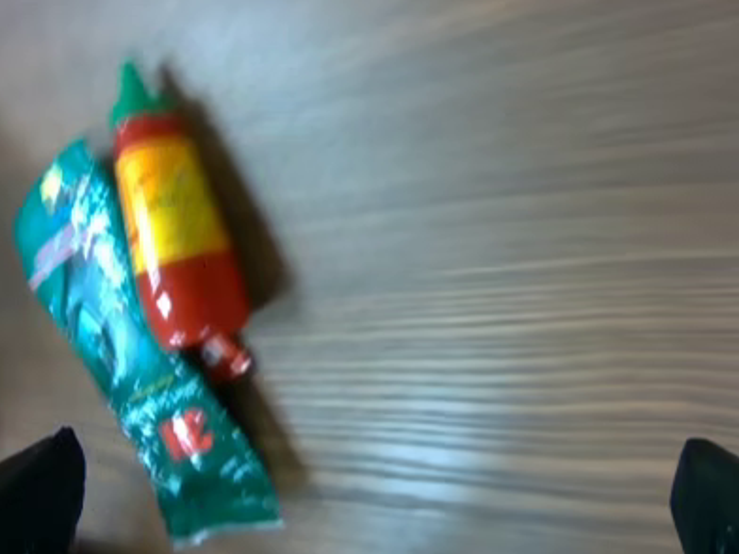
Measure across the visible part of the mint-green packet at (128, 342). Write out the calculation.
True span ≈ 28.2 cm
Edge pixels: (41, 177), (228, 530)
Apparent span = √((228 - 41)² + (530 - 177)²) = 399 px
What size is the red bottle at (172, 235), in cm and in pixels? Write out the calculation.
True span ≈ 20.4 cm
Edge pixels: (121, 80), (221, 381)
Apparent span = √((221 - 121)² + (381 - 80)²) = 317 px
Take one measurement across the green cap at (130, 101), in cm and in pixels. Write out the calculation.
True span ≈ 2.9 cm
Edge pixels: (110, 118), (146, 88)
Apparent span = √((146 - 110)² + (118 - 88)²) = 47 px
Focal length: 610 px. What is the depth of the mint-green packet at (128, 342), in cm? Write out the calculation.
Distance from the camera = focal length · true span / apparent span = 610 · 28.2 / 399 = 43.1 cm
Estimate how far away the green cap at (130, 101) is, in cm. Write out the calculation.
Distance from the camera = focal length · true span / apparent span = 610 · 2.9 / 47 = 37.6 cm
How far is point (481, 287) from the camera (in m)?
0.326
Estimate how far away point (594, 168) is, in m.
0.287
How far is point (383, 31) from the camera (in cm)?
32.2
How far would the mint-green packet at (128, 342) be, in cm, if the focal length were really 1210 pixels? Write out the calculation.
Distance from the camera = focal length · true span / apparent span = 1210 · 28.2 / 399 = 85.5 cm
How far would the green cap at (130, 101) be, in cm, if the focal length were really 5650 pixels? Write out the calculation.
Distance from the camera = focal length · true span / apparent span = 5650 · 2.9 / 47 = 348.6 cm
